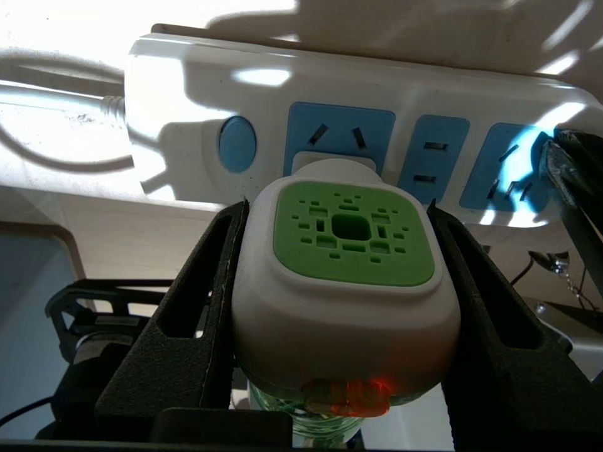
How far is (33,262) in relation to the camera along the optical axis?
1.098m

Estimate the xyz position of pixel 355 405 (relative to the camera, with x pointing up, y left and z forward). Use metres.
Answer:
(-0.034, -0.010, 0.076)

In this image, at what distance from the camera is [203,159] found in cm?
15.3

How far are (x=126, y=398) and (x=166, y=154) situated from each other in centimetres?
10.8

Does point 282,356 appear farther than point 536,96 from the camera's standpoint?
No

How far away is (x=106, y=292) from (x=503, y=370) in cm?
39.2

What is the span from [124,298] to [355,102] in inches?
13.19

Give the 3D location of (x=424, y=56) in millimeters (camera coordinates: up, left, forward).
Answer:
(62, -45, 147)

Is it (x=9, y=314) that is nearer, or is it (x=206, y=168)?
(x=206, y=168)

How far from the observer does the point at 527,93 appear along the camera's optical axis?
0.440ft

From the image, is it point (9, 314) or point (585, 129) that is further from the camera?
point (9, 314)

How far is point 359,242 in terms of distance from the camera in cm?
8.5

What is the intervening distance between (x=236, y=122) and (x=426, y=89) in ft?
0.215

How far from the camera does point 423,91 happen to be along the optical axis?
13.3 cm

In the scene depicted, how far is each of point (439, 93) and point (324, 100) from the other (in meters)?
0.038

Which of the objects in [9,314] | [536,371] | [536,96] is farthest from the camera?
[9,314]

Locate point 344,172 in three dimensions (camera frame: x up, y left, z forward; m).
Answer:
(0.016, -0.013, 0.121)

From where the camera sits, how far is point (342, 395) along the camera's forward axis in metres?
0.077

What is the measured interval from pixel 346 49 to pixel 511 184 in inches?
3.19

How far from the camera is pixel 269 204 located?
0.307 feet

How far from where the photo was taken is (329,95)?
0.135m

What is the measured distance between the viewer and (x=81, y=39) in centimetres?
14.4

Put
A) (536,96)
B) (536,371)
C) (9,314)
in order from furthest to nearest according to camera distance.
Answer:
(9,314) > (536,96) > (536,371)
